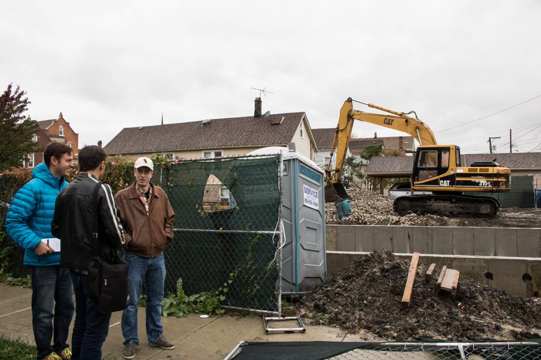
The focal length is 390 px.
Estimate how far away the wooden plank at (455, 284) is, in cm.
509.8
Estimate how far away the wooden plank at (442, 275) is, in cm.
551.8
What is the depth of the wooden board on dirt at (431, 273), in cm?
545.7
